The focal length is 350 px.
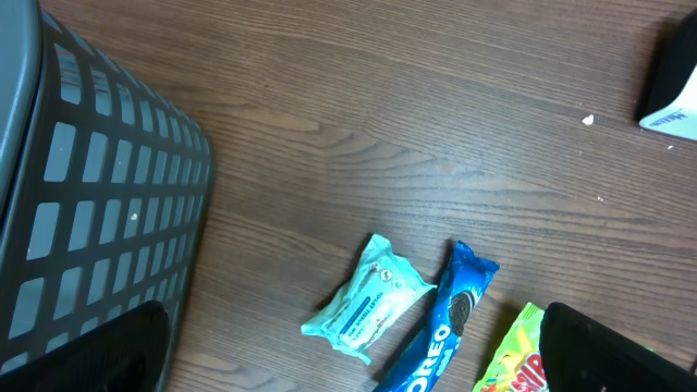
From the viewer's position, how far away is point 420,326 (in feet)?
1.26

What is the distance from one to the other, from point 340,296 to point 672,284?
35.2cm

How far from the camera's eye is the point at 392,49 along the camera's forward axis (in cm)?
38.6

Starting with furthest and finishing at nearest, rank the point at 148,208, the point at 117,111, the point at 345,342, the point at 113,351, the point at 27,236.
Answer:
the point at 345,342
the point at 148,208
the point at 117,111
the point at 27,236
the point at 113,351

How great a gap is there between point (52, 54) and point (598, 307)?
0.49 metres

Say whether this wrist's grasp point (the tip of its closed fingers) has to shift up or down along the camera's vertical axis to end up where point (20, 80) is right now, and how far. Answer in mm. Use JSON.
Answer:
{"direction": "up", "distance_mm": 79}

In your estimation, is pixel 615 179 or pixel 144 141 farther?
pixel 615 179

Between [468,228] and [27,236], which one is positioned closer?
[27,236]

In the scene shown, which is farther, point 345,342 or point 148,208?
point 345,342

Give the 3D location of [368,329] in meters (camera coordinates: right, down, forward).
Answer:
(0.019, 0.129, 0.345)

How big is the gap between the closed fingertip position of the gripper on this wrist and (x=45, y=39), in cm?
16.8

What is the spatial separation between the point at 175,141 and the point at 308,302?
21.6 centimetres

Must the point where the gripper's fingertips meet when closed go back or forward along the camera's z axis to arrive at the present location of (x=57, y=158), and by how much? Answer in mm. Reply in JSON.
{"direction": "forward", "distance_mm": 66}

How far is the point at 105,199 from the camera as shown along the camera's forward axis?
206 millimetres

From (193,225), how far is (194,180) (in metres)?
0.05

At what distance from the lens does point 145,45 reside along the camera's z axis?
1.308 feet

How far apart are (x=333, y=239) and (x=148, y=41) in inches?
12.08

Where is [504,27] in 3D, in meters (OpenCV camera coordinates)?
(0.168, -0.184, 0.380)

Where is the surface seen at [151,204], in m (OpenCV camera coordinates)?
(-0.147, 0.005, 0.261)

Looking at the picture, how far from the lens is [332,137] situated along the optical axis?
0.39 m

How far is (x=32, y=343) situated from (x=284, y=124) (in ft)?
0.91

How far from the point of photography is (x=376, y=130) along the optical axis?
386mm

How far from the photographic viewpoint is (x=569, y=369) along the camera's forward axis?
0.08 meters

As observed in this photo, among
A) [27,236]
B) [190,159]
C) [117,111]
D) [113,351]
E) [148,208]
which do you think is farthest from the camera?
[190,159]

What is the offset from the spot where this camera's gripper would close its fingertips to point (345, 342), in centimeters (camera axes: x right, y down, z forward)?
(-0.3, 10.9, 25.2)

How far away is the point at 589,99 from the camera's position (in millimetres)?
375

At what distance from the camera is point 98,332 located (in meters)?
0.07
